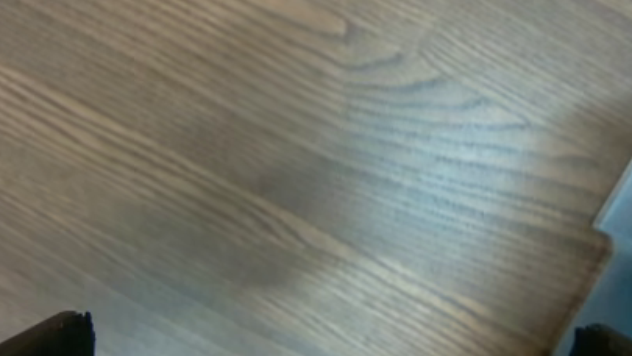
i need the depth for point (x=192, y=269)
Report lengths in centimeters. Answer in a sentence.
Point (x=192, y=269) appears at a camera distance of 32.8 cm.
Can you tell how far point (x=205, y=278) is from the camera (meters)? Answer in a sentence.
The estimated depth of point (x=205, y=278) from the camera is 0.329 m.
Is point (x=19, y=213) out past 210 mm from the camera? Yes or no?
Yes.
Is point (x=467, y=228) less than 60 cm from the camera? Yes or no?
Yes.
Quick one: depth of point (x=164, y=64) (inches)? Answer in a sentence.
Point (x=164, y=64) has a depth from the camera of 12.6 in.
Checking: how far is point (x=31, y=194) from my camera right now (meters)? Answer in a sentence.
Point (x=31, y=194) appears at a camera distance of 0.325 m.
